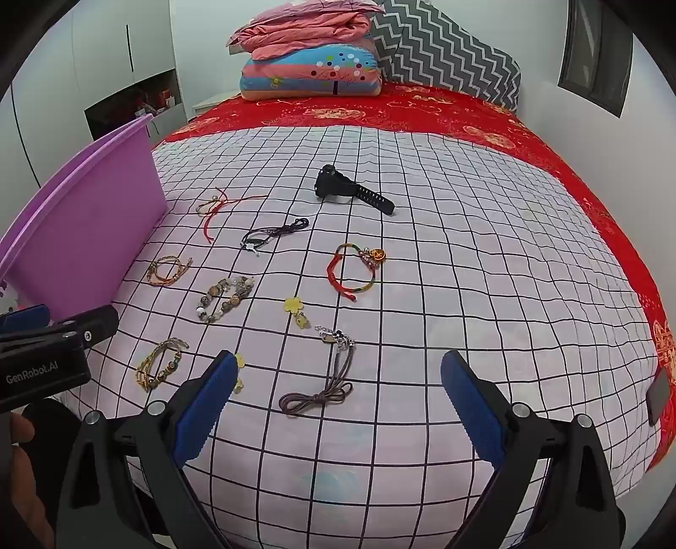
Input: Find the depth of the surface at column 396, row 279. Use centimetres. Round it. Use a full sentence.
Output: Seen from the camera, the surface at column 396, row 279 lies at a depth of 30 cm.
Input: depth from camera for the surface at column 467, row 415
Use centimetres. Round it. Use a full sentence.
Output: From the lens, the surface at column 467, row 415 is about 8 cm away.
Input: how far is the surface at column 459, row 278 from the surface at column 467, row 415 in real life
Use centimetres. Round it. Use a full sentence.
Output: Measured in 3D, the distance from the surface at column 467, row 415 to the surface at column 459, row 278 is 25 cm.
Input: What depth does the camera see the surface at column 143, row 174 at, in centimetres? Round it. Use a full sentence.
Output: The surface at column 143, row 174 lies at roughly 30 cm from the camera.
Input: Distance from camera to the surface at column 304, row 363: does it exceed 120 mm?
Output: Yes
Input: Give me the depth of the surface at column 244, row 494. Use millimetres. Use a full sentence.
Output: The surface at column 244, row 494 is at a depth of 160 mm.
